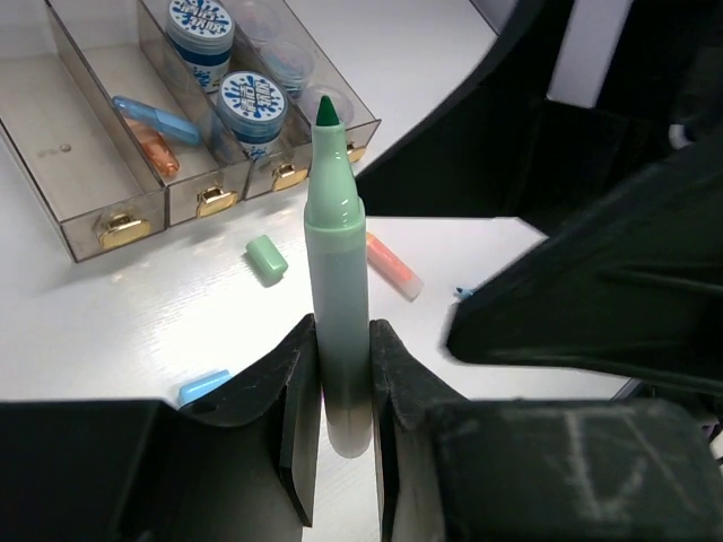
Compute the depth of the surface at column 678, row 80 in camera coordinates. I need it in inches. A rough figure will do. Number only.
6
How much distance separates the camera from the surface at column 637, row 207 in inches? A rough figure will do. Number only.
3
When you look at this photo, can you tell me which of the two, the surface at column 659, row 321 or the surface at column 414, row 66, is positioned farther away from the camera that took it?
surface at column 414, row 66
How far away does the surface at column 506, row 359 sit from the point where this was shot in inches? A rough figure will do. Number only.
4
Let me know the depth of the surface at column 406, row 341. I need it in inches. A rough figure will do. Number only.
18
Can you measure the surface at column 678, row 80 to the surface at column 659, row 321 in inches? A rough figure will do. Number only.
4
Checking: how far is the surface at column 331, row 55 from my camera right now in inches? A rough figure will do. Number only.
23
